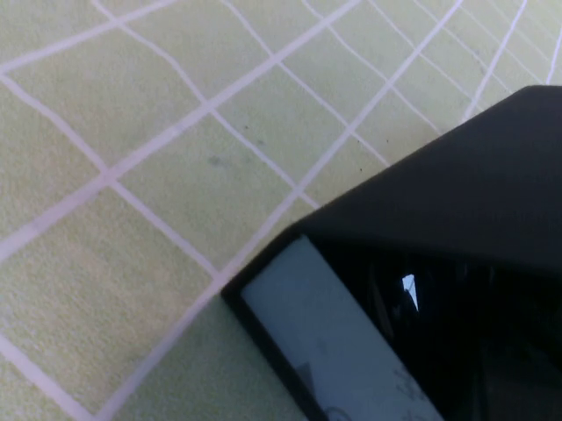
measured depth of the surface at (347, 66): 228 millimeters
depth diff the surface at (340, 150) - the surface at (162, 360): 74 millimeters
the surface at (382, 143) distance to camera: 212 millimeters
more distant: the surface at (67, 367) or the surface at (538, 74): the surface at (538, 74)
